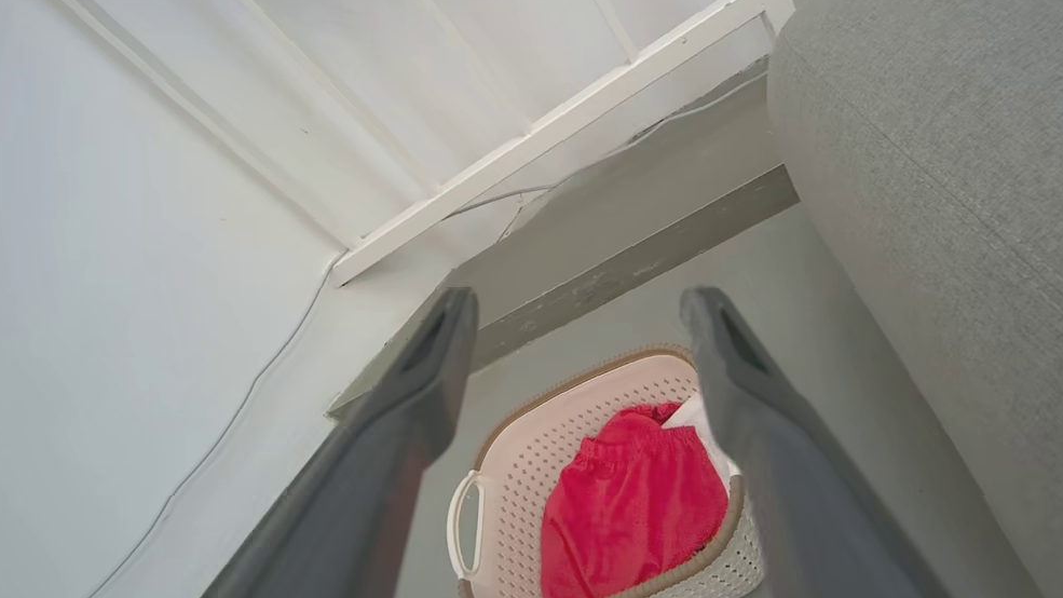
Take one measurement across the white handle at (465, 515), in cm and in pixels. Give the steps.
True size ≈ 9.9 cm
Endpoints: (461, 579), (468, 472)
Size in pixels = √((468 − 461)² + (579 − 472)²) = 107 px
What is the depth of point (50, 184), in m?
0.723
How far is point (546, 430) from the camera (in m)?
0.598
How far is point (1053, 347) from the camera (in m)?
0.193
